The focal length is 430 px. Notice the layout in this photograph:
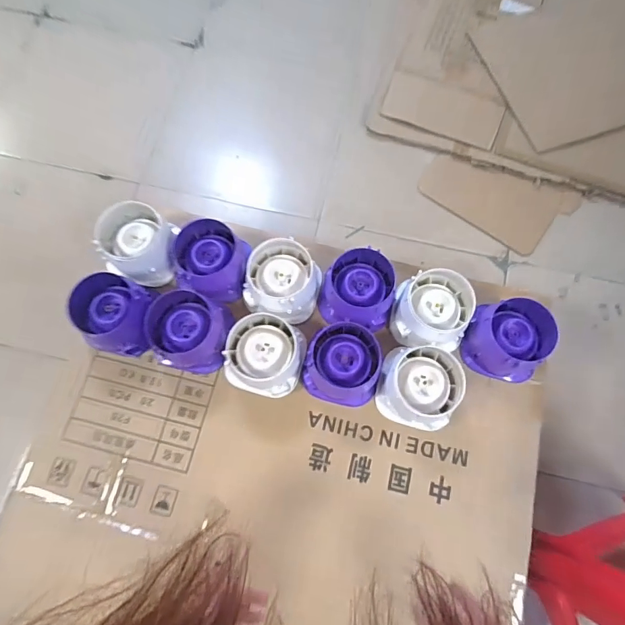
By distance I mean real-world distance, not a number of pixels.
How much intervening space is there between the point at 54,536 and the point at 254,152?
1.032 metres

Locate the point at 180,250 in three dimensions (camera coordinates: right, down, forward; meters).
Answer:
(-0.247, -0.116, 0.813)

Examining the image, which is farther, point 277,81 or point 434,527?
point 277,81

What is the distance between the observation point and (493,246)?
1145mm

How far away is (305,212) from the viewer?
1.213 m

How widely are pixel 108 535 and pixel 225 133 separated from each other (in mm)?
1049

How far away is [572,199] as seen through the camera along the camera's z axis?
1.201 m

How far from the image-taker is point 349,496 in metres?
0.749

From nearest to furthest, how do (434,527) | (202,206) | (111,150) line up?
1. (434,527)
2. (202,206)
3. (111,150)

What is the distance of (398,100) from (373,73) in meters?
0.118

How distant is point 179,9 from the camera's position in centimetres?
145.4

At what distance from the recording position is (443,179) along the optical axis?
123.8 cm

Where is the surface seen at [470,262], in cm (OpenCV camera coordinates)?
(41.8, -13.3, 115.3)

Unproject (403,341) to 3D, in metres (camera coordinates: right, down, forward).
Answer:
(0.169, 0.054, 0.811)

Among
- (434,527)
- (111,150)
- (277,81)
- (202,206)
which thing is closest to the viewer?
(434,527)

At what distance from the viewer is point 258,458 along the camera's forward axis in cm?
76.8

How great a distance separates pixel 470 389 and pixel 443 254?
473mm

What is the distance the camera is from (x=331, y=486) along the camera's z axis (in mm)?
753

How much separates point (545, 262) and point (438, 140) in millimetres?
457

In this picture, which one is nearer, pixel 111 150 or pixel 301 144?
pixel 301 144

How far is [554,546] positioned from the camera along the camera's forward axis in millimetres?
869

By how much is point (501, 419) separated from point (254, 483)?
17.75 inches

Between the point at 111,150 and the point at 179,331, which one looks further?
the point at 111,150
